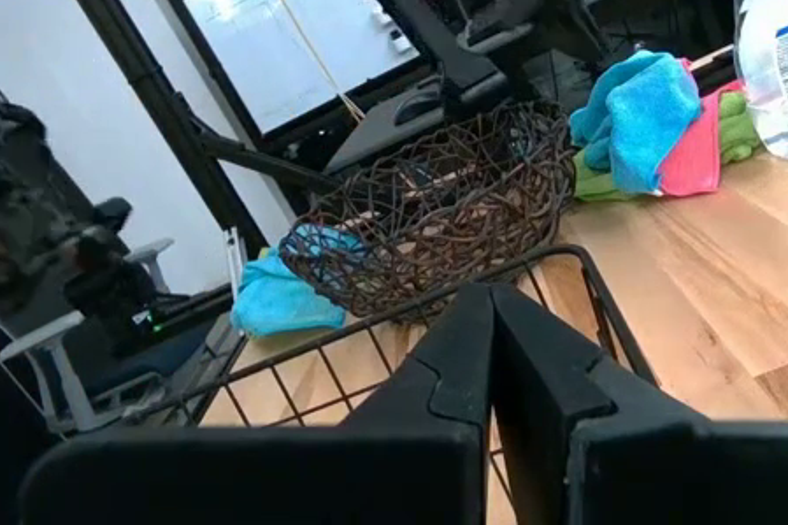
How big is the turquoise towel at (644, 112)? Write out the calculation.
Physical size ≈ 12.7 cm
Edge pixels: (602, 170), (680, 64)
Size in the image = √((680 − 602)² + (170 − 64)²) = 132 px
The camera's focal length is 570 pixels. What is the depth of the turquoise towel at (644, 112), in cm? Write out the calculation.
Depth = focal length × physical size / size in the image = 570 × 12.7 / 132 = 54.8 cm
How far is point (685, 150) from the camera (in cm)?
52.8
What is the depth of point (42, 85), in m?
2.598
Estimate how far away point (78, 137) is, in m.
2.675
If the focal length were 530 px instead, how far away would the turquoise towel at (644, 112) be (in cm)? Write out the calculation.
Depth = focal length × physical size / size in the image = 530 × 12.7 / 132 = 51.0 cm
